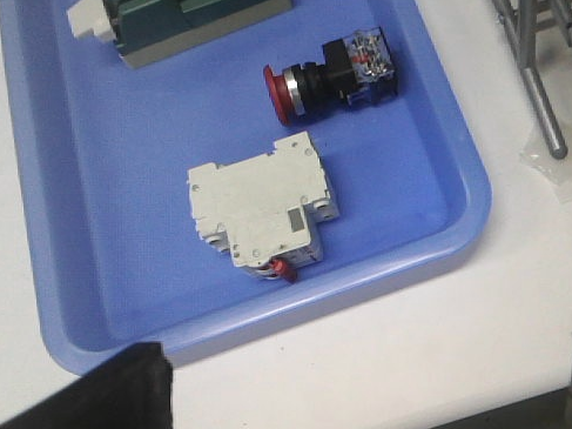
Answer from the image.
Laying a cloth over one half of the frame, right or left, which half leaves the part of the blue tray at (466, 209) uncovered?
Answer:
left
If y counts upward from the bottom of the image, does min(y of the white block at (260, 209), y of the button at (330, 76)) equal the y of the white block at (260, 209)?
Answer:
yes
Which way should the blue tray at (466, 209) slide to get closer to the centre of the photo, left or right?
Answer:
left
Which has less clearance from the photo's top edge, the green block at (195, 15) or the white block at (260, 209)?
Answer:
the green block
